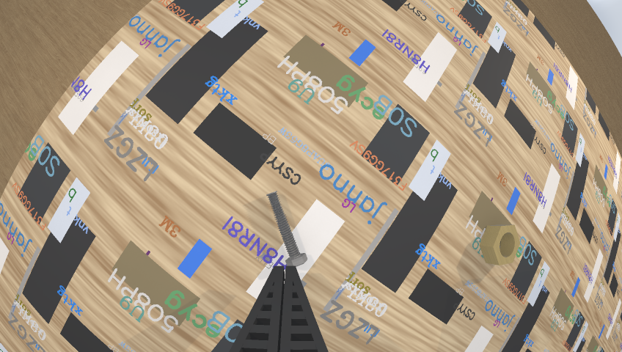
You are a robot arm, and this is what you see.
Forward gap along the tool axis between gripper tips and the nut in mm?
28mm.
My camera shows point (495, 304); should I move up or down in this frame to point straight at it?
Down.
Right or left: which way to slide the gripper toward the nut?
Right.
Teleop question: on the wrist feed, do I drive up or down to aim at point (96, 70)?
Up.
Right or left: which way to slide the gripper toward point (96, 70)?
Left.
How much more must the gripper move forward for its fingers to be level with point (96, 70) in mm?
61mm.
